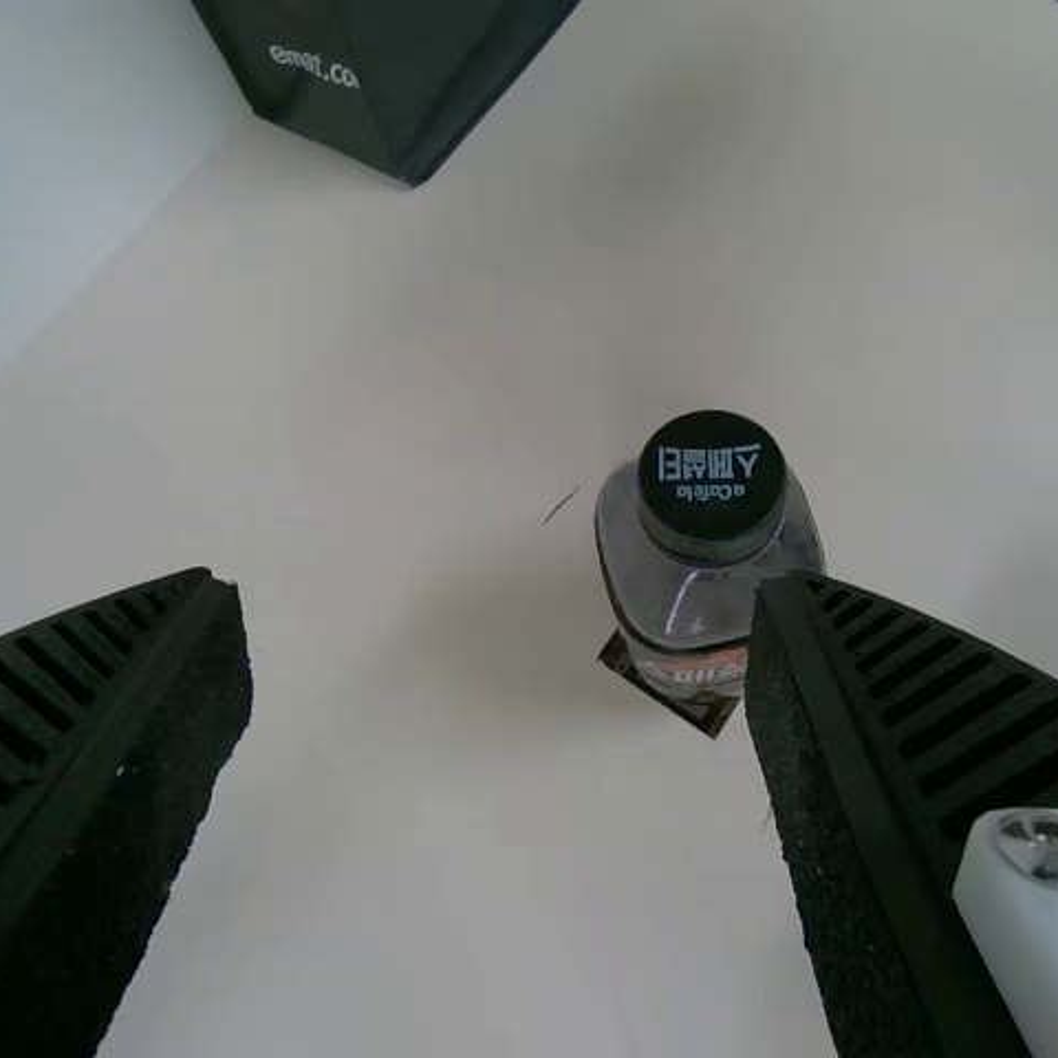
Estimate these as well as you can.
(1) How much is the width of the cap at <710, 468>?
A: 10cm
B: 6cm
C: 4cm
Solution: C
